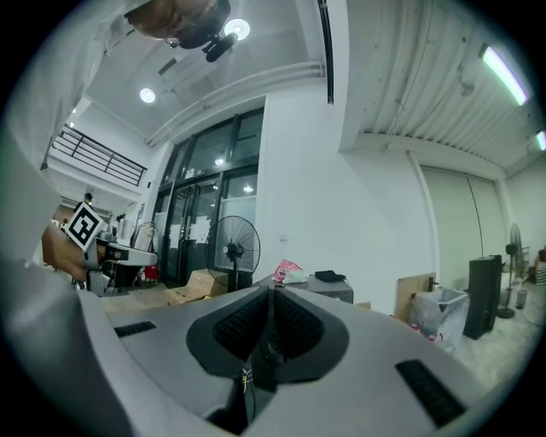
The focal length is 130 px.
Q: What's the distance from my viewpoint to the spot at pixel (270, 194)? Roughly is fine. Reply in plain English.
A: That's 1.8 meters.
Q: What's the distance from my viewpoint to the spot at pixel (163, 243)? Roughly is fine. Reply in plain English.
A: That's 2.7 meters.
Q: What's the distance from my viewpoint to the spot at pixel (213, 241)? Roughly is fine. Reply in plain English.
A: That's 2.2 meters.
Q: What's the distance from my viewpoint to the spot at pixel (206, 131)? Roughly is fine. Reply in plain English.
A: That's 3.5 meters.
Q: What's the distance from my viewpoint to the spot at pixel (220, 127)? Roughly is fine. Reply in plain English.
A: That's 3.3 meters.
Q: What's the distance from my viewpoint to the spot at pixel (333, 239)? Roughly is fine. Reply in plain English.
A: That's 1.4 meters.
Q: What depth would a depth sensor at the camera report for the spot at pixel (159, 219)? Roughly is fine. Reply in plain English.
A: The depth is 3.0 meters.
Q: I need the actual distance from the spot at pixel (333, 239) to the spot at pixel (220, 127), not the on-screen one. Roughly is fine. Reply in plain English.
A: It comes to 4.3 meters.
